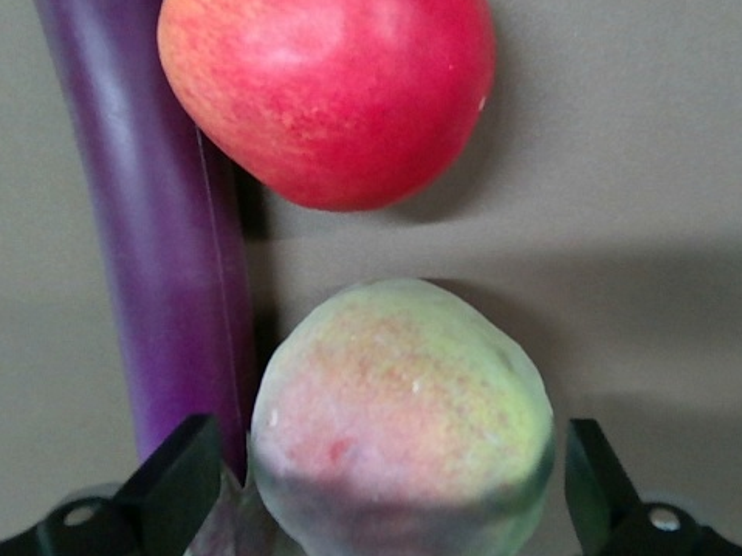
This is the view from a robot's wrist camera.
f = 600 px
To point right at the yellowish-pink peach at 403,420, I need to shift 0.003 m to the right and 0.021 m up.
